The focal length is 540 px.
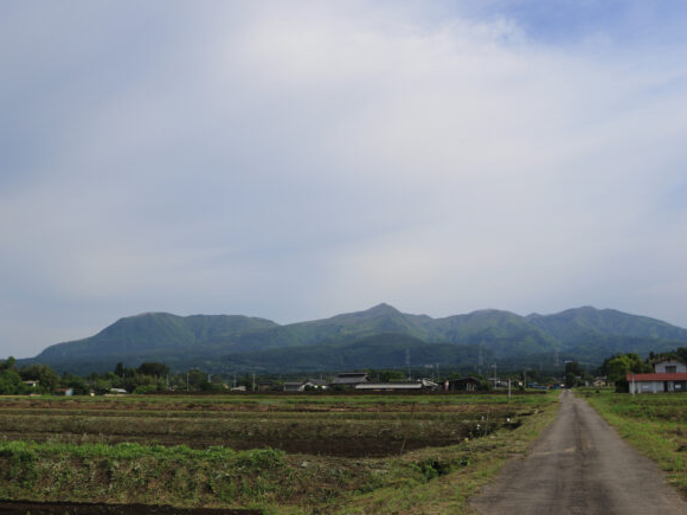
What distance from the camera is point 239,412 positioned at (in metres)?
61.9

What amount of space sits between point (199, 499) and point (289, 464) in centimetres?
381

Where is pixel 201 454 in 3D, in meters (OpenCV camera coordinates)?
(-6.21, 8.67, 24.10)

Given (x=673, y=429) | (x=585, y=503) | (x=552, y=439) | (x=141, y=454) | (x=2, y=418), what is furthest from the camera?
(x=2, y=418)

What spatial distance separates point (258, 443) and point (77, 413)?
107ft

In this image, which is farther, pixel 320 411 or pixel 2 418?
pixel 320 411

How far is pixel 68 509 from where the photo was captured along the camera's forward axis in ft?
67.2

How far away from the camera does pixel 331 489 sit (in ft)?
68.3

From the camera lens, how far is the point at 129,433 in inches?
1732

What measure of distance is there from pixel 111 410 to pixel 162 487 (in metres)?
49.5

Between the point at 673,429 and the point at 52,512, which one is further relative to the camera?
the point at 673,429

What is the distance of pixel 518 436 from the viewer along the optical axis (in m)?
32.7

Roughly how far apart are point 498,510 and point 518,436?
778 inches

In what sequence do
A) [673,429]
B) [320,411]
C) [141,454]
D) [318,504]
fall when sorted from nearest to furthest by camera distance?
1. [318,504]
2. [141,454]
3. [673,429]
4. [320,411]

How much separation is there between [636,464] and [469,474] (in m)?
6.86

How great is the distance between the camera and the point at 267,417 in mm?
55217

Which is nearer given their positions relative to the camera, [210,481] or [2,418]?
[210,481]

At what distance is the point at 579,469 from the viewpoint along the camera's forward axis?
67.1 feet

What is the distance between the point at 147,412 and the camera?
205 feet

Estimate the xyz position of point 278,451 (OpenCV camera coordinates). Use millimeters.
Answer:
(-2778, 8408, 23609)

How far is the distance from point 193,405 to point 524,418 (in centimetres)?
4500

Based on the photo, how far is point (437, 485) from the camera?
18527 mm

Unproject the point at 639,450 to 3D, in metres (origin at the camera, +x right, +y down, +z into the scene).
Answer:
(13.67, 8.96, 25.05)
